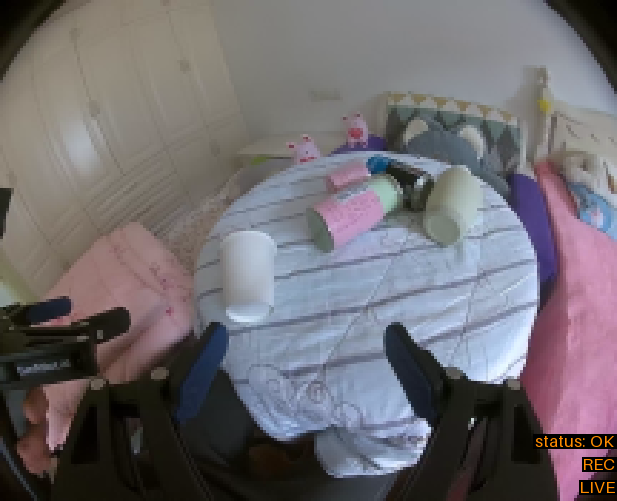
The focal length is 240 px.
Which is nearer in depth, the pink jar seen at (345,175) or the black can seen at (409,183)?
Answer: The black can
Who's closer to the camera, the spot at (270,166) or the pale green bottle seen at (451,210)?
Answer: The pale green bottle seen at (451,210)
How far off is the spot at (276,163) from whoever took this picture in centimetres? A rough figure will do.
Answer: 127 centimetres
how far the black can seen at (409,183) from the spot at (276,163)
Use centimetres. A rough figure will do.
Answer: 110 centimetres
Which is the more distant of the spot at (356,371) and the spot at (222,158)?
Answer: The spot at (222,158)
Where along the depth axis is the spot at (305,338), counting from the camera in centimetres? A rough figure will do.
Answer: 23 centimetres
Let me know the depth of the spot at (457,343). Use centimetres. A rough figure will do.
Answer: 19 centimetres
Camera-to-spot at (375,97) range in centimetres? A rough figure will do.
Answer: 106 centimetres
